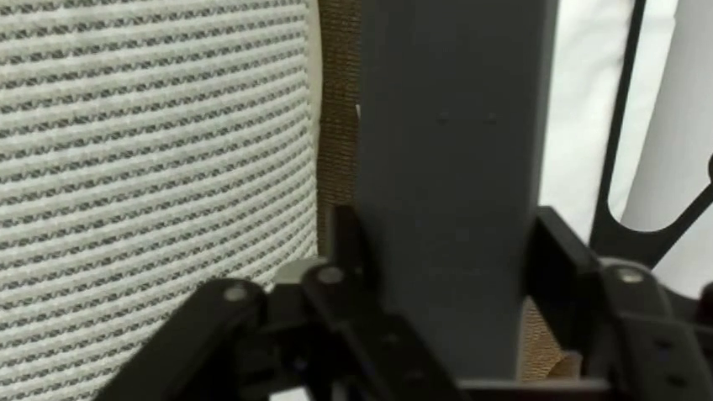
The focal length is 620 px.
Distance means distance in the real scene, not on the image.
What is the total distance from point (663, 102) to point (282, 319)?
488mm

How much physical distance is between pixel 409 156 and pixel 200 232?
0.117 meters

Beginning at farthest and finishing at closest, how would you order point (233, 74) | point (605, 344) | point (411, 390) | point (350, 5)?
point (350, 5) > point (233, 74) > point (605, 344) > point (411, 390)

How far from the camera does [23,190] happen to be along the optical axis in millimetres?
195

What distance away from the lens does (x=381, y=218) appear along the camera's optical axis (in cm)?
15.3

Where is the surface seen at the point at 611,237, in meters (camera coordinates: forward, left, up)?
(0.446, -0.179, -0.026)

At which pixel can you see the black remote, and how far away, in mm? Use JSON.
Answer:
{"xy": [460, 87], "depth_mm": 139}

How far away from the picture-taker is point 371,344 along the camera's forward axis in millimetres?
96

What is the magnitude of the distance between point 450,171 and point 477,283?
32mm

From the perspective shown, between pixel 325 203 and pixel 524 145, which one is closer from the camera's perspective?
pixel 524 145

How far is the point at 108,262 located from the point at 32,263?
0.025 metres

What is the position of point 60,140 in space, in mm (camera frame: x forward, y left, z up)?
(196, 97, 19)

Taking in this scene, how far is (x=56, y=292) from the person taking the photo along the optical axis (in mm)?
210

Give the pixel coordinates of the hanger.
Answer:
[628, 240]

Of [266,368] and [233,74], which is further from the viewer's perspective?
[233,74]

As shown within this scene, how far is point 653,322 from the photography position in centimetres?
10.5

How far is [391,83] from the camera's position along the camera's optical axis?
139 millimetres

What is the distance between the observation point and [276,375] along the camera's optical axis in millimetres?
118

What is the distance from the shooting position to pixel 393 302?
0.524ft
